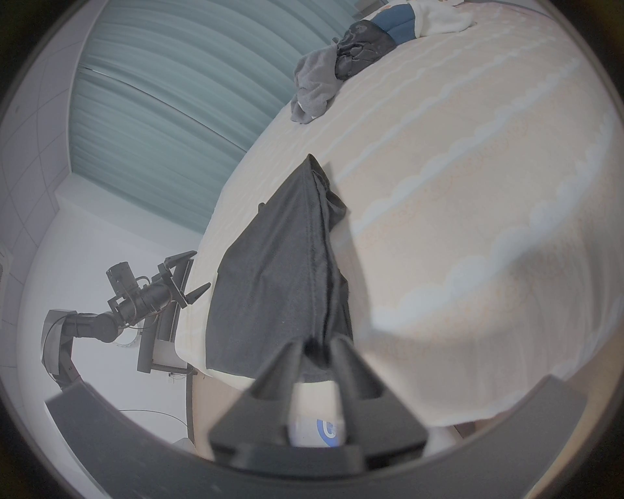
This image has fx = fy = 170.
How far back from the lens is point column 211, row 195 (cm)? about 184.9 centimetres
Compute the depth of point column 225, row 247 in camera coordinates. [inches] about 17.2 inches
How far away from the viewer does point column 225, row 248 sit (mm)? about 437 millimetres
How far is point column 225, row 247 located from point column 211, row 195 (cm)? about 185.8 centimetres
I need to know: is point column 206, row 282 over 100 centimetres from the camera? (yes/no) no
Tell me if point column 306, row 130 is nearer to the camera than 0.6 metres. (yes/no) yes
